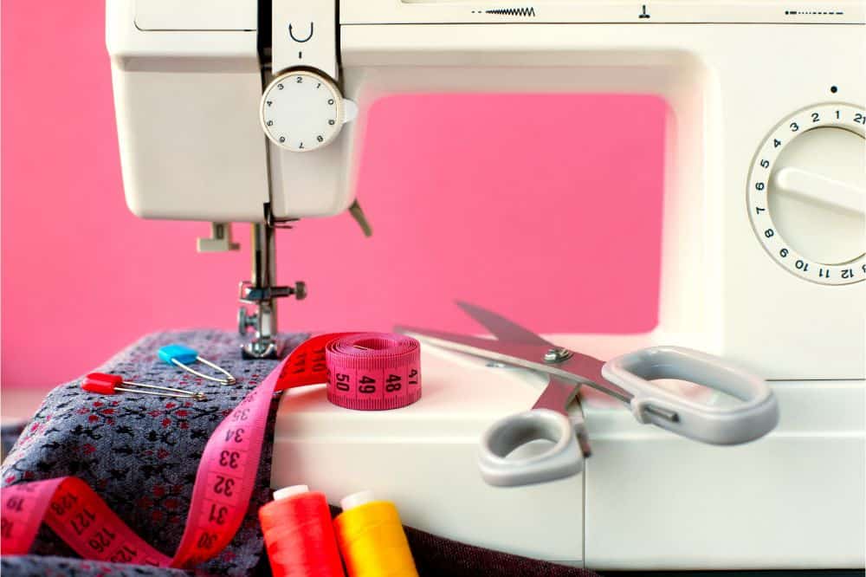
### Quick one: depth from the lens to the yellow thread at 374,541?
The depth of the yellow thread at 374,541 is 52.7 cm.

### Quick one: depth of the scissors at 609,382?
The depth of the scissors at 609,382 is 55.8 cm.

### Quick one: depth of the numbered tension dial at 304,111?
The depth of the numbered tension dial at 304,111 is 57.7 cm.

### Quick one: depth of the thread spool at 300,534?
The depth of the thread spool at 300,534 is 52.3 cm.

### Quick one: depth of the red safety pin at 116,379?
The depth of the red safety pin at 116,379 is 58.6 cm.

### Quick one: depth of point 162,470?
The depth of point 162,470 is 55.1 cm.

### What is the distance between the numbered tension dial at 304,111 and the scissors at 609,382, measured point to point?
The real-world distance between the numbered tension dial at 304,111 and the scissors at 609,382 is approximately 17.9 cm.

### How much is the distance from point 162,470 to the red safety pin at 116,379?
The 3D distance between point 162,470 and the red safety pin at 116,379 comes to 5.8 cm.

